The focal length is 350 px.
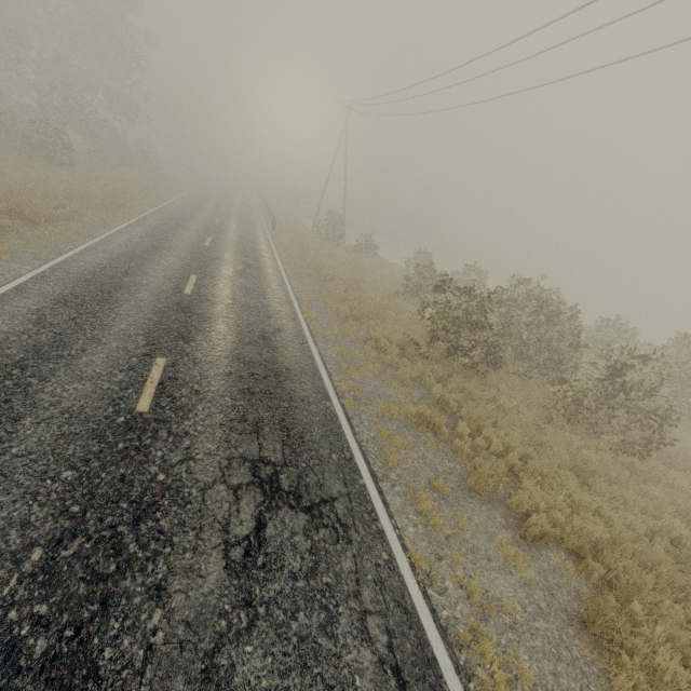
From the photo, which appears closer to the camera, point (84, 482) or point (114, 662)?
point (114, 662)

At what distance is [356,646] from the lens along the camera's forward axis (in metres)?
3.55

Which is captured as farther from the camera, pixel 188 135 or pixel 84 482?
pixel 188 135

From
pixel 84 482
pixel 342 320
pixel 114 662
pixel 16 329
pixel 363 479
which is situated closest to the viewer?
pixel 114 662

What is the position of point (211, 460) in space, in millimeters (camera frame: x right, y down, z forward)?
(-1971, 1686, 5066)

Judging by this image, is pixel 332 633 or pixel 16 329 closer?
pixel 332 633

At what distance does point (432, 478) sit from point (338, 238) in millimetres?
28513

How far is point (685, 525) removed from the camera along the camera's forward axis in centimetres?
696

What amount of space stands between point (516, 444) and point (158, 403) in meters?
7.89

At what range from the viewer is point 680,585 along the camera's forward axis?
6.02 m

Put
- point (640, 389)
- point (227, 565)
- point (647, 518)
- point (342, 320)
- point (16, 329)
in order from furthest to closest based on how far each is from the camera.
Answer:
point (342, 320) > point (640, 389) > point (647, 518) > point (16, 329) > point (227, 565)

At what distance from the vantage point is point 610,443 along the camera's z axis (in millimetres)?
9578

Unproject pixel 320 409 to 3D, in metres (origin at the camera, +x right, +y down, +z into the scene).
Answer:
(-0.53, 1.34, 7.23)

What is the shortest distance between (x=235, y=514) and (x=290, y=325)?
7.10 meters

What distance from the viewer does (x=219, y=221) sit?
936 inches

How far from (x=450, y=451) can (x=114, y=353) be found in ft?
23.6

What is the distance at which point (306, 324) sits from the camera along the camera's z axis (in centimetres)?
1155

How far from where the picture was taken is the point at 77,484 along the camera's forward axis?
4137mm

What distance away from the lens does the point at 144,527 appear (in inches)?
154

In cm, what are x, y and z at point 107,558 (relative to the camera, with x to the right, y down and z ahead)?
(-243, 218, 353)

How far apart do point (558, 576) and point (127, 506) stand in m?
6.30

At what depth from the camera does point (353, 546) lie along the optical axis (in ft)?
15.0
